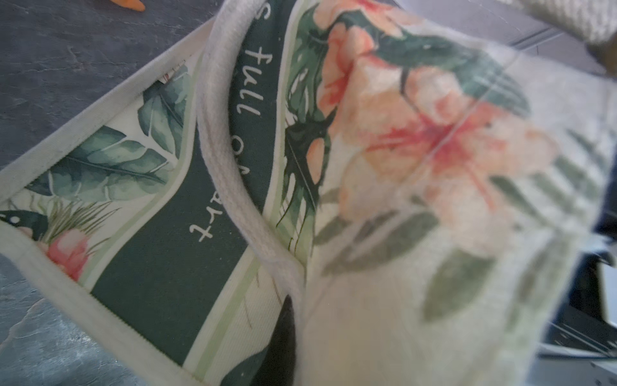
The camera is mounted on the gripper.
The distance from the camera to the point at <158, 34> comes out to 0.25 m.
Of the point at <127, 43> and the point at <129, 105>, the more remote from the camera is the point at <127, 43>.
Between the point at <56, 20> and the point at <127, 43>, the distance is 0.05 m.
